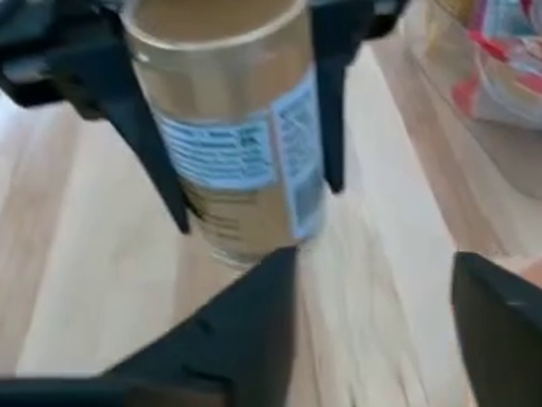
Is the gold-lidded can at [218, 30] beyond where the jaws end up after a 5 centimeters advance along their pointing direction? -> yes
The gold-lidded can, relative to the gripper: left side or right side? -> left
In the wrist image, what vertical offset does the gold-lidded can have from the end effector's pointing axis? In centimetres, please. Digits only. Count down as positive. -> -4.2
